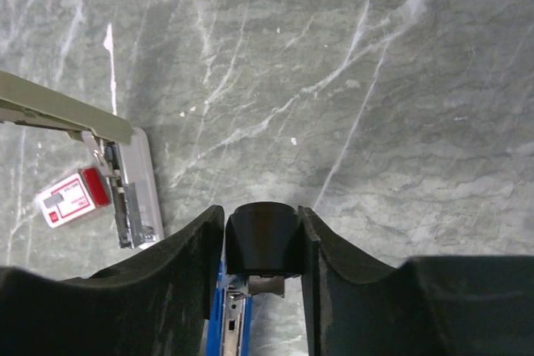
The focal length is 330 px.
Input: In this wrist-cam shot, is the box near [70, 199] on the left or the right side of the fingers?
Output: Left.
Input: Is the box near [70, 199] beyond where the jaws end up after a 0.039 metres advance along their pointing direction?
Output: Yes.
